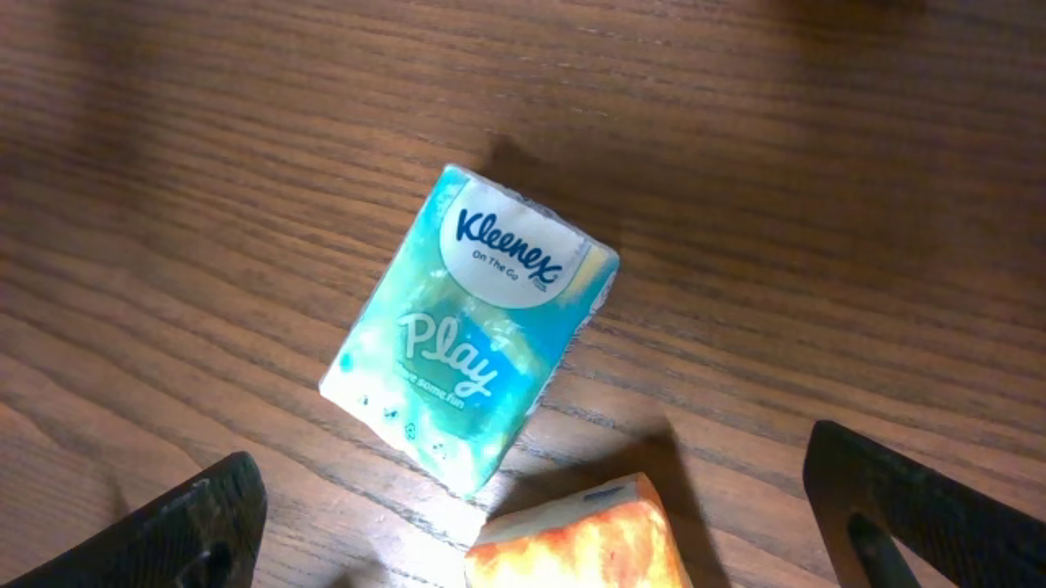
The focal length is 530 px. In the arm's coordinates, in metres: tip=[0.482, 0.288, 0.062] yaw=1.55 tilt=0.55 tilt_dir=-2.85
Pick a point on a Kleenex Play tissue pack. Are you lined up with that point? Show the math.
Kleenex Play tissue pack: at (492, 291)
Spot straight below the gripper: (558, 428)
Offset right in the picture ~ -0.013 m
Offset up in the picture ~ 0.038 m
Picture right, in the arm's axes = (cos(yaw), sin(yaw)) = (cos(1.55), sin(1.55)) = (0.021, 1.000)
Picture up, in the arm's axes = (-sin(yaw), cos(yaw)) = (-1.000, 0.021)
Move = offset right * picture right + offset up * picture up = -0.013 * (0.021, 1.000) + 0.038 * (-1.000, 0.021) = (-0.038, -0.012) m
Target = tip + move = (0.482, 0.288) + (-0.038, -0.012) = (0.444, 0.276) m
Length of the move = sqrt((-0.038)**2 + (-0.012)**2) = 0.040 m
Lined up (within 0.02 m)? 0.040 >= 0.02, so no
